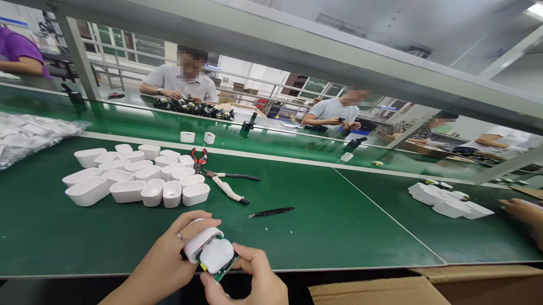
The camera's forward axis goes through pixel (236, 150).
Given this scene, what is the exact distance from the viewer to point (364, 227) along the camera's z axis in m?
0.307

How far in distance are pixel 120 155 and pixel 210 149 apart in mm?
257

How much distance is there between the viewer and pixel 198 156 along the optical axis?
0.426m

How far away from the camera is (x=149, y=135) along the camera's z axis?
2.142ft

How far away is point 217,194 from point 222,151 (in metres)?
0.239

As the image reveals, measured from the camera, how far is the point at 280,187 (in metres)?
0.373

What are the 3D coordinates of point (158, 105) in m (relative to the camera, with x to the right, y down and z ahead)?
(-0.456, -0.349, 0.823)

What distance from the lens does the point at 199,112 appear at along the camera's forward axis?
868mm

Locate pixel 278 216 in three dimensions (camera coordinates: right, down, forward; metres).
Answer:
(0.085, 0.177, 0.286)

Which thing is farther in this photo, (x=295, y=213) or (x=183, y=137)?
(x=183, y=137)

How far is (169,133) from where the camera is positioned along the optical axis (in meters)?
0.689

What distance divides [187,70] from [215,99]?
0.333 metres

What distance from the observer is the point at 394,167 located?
1.638m

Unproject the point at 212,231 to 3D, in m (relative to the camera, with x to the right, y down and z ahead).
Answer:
(-0.031, 0.135, 0.179)

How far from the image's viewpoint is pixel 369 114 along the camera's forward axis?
7.070 meters

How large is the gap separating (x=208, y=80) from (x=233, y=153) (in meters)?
0.984

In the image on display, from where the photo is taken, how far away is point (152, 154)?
1.139ft

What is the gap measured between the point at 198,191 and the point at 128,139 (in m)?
0.312

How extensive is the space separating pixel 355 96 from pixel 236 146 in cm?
148.2
